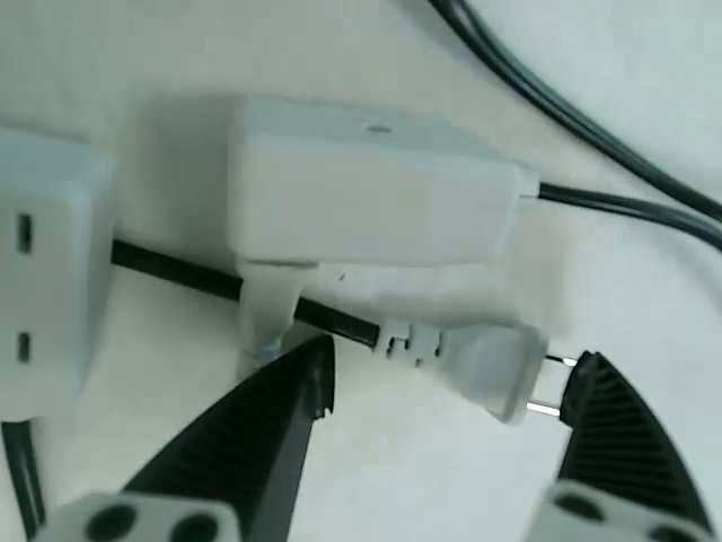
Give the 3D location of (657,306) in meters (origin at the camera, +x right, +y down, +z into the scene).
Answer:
(0.080, 0.010, 0.144)

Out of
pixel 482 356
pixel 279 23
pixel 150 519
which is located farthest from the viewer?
pixel 482 356

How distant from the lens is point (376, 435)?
0.459ft

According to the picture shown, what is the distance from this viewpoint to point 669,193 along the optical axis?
0.130 metres

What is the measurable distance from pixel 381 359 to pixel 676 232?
8.5 centimetres

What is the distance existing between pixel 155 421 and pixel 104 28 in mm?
87

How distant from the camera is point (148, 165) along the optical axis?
105 millimetres

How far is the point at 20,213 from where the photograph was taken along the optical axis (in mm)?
94

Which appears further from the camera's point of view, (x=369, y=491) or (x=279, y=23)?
(x=369, y=491)

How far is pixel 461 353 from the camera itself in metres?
0.134

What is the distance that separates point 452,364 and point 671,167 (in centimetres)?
7.4

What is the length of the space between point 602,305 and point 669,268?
0.068 feet

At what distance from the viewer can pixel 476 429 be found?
147mm

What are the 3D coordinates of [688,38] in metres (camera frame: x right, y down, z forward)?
(0.072, -0.053, 0.116)

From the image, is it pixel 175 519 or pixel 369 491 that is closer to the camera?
pixel 175 519

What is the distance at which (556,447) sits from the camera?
0.157 meters

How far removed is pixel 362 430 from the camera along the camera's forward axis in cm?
13.8
